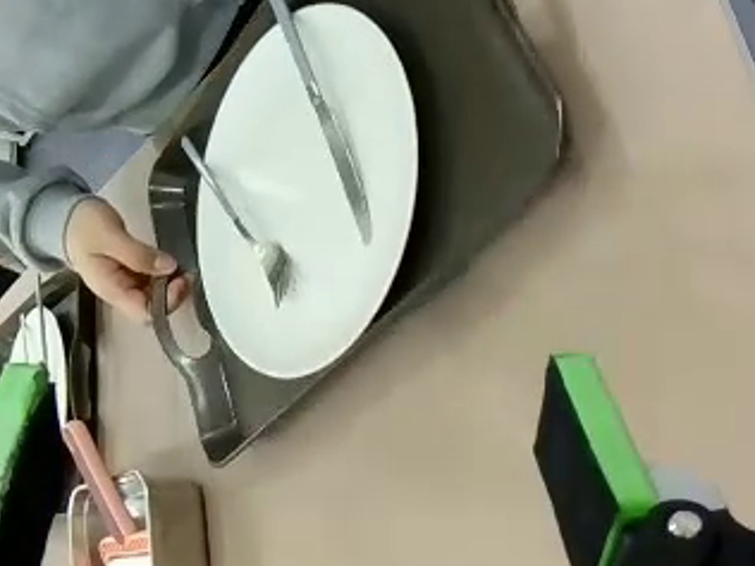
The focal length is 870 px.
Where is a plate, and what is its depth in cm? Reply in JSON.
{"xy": [271, 161], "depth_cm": 65.6}
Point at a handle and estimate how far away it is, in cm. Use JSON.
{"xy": [106, 495], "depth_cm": 66.8}
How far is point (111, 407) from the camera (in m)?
0.839
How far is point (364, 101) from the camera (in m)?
0.566
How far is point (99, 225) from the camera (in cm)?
73.3
